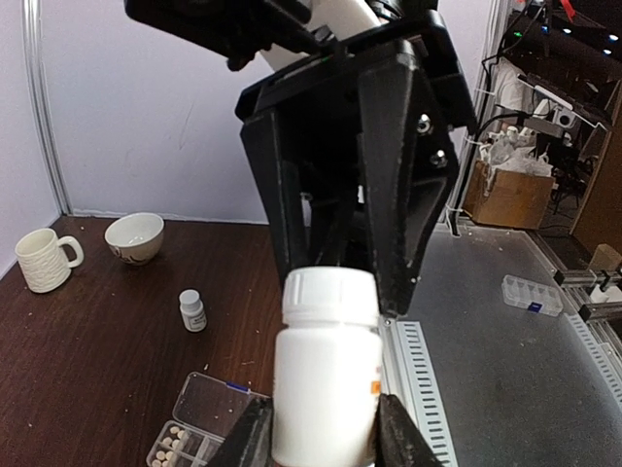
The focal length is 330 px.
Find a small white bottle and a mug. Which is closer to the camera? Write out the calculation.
Small white bottle: pixel (328, 349), depth ≈ 8.1 cm
Mug: pixel (46, 267), depth ≈ 43.9 cm
Depths: 8.1 < 43.9
Closer to the camera: small white bottle
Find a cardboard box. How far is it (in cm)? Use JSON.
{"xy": [515, 203], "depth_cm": 73.1}
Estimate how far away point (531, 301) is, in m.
0.53
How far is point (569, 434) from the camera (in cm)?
31.4
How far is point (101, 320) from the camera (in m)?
0.43
